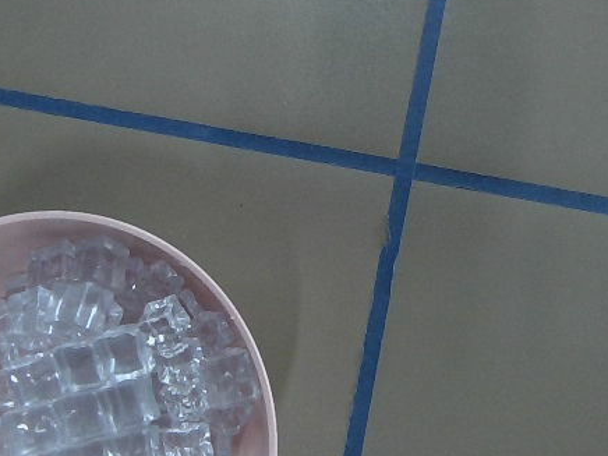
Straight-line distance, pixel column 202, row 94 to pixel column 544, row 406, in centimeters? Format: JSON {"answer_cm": 26.6}
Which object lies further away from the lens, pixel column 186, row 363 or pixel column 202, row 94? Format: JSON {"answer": "pixel column 202, row 94"}
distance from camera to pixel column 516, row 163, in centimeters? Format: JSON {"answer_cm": 37.5}
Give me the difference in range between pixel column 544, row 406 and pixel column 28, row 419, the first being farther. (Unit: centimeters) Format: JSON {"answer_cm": 5.2}
